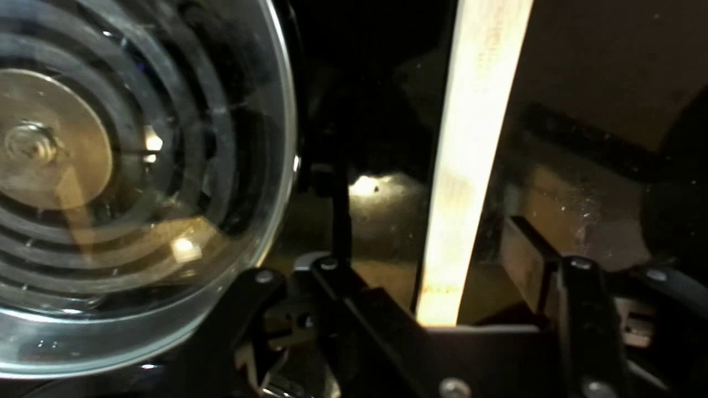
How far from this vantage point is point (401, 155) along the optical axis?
0.172 m

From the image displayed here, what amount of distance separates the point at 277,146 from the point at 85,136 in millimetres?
71

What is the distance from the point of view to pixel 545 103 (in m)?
0.168

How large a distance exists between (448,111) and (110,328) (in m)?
0.168

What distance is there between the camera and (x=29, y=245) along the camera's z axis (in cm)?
16.6

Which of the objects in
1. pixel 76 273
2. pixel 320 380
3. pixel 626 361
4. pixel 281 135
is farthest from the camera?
pixel 76 273

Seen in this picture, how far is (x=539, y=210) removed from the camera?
18.7cm

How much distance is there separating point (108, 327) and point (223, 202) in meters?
0.077

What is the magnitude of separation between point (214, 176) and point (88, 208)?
5.3cm

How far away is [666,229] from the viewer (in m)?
0.196

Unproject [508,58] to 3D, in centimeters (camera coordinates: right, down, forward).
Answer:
(5.2, -4.9, 14.0)

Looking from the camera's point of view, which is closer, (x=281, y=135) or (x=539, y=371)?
(x=539, y=371)

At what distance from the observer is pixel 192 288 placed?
0.178 metres

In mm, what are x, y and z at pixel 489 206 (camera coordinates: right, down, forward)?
(61, 3, 185)

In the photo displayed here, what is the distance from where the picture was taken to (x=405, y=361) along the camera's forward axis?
0.075 metres

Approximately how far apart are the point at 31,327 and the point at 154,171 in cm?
9.1

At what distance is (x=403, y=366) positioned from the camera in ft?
0.241

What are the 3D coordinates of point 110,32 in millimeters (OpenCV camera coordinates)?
(-83, -57, 137)

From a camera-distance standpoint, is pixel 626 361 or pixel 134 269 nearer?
pixel 626 361

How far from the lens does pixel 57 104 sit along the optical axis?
0.146m

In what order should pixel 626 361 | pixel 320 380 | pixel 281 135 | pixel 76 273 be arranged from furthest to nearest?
pixel 76 273 > pixel 281 135 > pixel 320 380 > pixel 626 361

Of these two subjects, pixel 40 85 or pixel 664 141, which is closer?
pixel 40 85

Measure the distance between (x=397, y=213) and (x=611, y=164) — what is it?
0.097 metres
